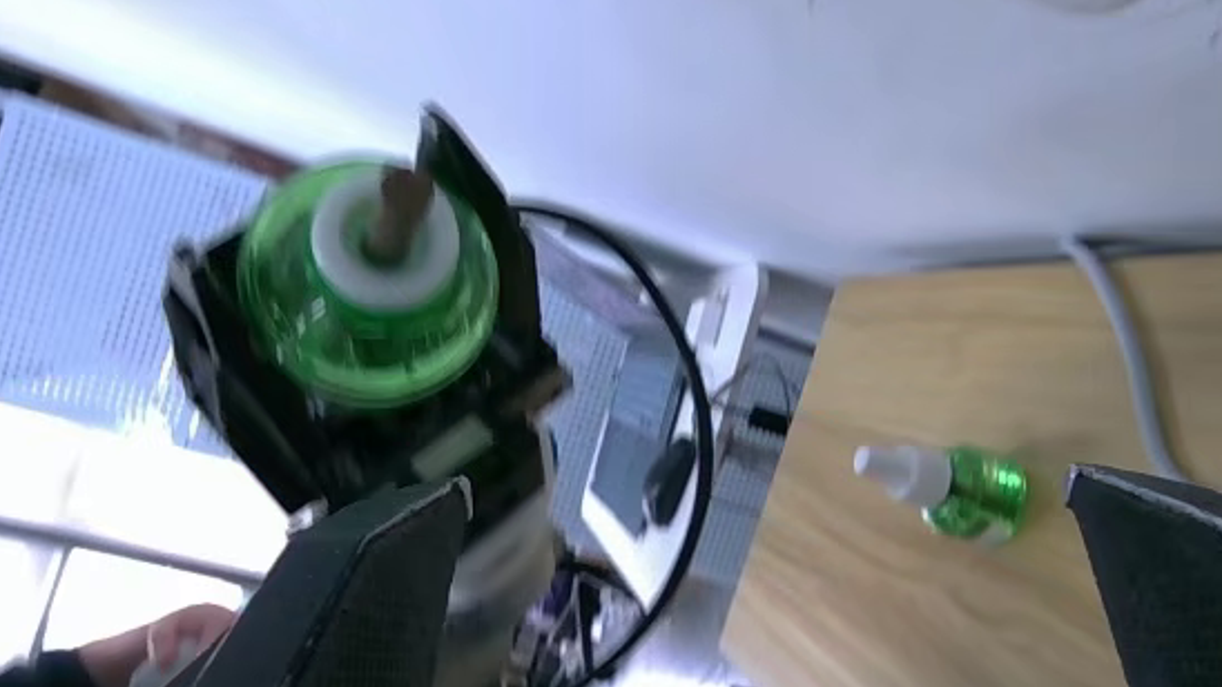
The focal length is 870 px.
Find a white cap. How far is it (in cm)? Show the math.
Position in the image: (895, 469)
Endpoints: (858, 474), (952, 479)
Size in pixels = √((952 - 858)² + (479 - 474)²) = 94 px
Actual size ≈ 4.4 cm
Distance from the camera = focal length · actual size / size in pixels = 870 · 4.4 / 94 = 40.7 cm
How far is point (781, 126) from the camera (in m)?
0.365
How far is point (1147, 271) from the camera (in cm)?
37.7
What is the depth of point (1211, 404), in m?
0.329
